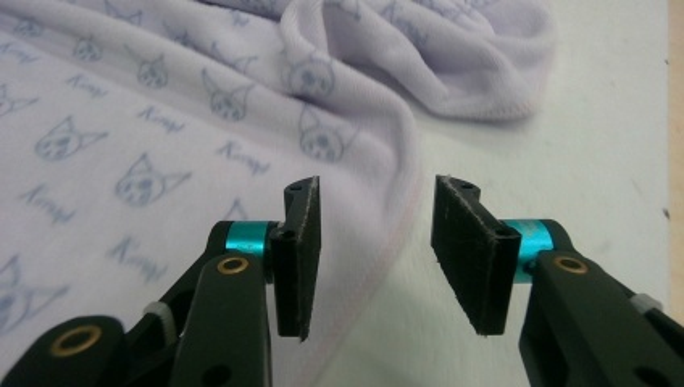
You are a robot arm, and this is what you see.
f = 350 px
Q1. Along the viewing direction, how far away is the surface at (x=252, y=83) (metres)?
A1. Around 0.176 m

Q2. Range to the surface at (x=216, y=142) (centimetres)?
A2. Around 16.5 cm

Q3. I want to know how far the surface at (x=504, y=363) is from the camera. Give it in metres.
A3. Around 0.112 m

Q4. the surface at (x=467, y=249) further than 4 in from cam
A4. No

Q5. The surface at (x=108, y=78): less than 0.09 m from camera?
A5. No

